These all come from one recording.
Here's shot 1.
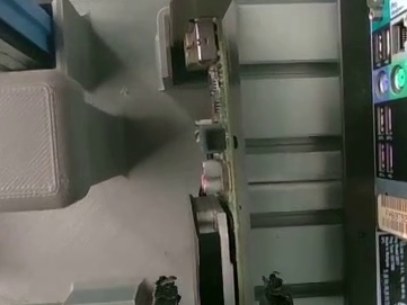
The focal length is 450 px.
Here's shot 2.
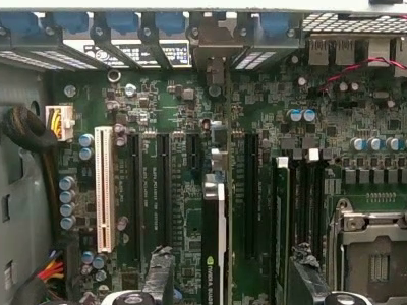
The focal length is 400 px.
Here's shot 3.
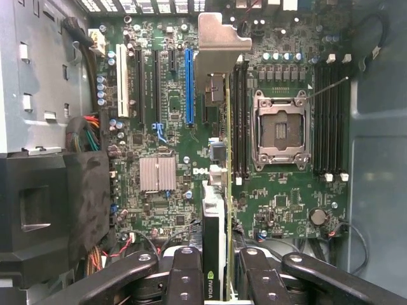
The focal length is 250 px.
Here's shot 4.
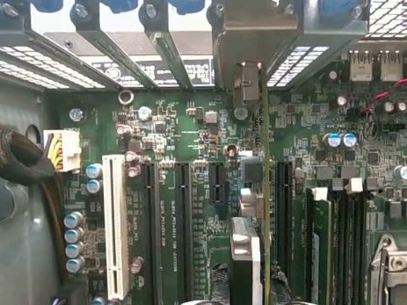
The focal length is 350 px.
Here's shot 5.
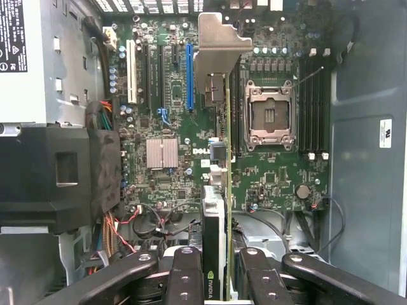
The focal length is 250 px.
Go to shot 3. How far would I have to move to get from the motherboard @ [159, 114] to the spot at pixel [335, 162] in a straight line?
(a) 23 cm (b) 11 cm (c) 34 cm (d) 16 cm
(a) 23 cm
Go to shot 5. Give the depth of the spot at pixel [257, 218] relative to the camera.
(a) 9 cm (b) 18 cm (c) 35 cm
(c) 35 cm
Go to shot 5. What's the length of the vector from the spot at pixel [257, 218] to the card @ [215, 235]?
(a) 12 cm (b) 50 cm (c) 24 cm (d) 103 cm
(c) 24 cm
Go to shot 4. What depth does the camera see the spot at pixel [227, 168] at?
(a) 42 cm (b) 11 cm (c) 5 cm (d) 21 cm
(d) 21 cm
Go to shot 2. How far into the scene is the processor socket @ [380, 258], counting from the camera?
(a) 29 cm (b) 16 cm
(a) 29 cm
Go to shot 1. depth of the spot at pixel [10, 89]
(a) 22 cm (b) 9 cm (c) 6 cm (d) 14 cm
(b) 9 cm
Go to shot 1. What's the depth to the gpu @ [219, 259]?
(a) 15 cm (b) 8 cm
(a) 15 cm
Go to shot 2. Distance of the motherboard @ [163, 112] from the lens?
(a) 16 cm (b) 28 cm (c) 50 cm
(b) 28 cm
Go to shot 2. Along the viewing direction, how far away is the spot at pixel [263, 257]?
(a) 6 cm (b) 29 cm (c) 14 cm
(b) 29 cm
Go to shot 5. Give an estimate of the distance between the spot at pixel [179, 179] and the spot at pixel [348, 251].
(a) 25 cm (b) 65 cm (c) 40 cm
(a) 25 cm
